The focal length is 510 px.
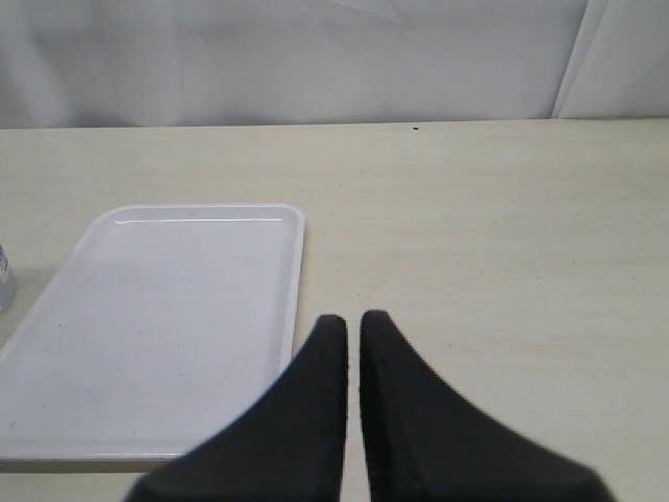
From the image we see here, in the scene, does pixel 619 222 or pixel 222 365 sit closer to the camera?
pixel 222 365

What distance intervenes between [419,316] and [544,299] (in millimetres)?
102

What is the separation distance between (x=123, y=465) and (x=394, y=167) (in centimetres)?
40.6

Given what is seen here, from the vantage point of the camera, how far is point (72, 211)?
1.708 feet

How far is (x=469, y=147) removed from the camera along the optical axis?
63.4cm

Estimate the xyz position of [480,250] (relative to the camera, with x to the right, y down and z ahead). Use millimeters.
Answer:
(131, 18, 461)

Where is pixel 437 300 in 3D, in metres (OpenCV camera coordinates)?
(0.083, 0.056, 0.409)

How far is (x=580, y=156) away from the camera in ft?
1.998

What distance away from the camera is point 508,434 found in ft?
0.220

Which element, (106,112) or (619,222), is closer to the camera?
(619,222)

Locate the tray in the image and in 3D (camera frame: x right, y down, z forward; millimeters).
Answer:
(158,315), at (-135, 66, 398)

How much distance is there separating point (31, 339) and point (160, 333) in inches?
3.58

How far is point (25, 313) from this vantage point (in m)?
0.402

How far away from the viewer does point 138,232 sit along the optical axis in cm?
48.8

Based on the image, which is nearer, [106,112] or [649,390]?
[649,390]

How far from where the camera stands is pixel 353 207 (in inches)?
20.63

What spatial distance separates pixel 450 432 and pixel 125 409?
1.032ft

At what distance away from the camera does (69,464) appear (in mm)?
301
